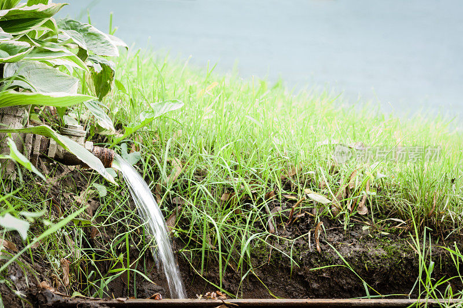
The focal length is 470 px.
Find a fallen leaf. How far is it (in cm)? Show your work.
Location: (362, 202)
Edges: (360, 214), (368, 180)
Size in pixels = √((368 - 360)² + (214 - 180)²) = 35 px
True size ≈ 7.8 cm
Depth = focal length × true size / size in pixels = 470 × 7.8 / 35 = 104.7 cm
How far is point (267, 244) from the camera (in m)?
0.955
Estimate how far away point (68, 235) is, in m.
0.858
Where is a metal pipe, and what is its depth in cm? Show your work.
Location: (59, 152)
Edges: (25, 144), (114, 152)
Size in pixels = √((114 - 25)² + (152 - 144)²) = 89 px
True size ≈ 16.4 cm
Depth = focal length × true size / size in pixels = 470 × 16.4 / 89 = 86.6 cm
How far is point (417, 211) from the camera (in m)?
0.995
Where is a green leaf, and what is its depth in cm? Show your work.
Location: (41, 77)
Edges: (4, 68), (77, 86)
Size in pixels = √((77 - 4)² + (86 - 68)²) = 75 px
True size ≈ 13.0 cm
Depth = focal length × true size / size in pixels = 470 × 13.0 / 75 = 81.5 cm
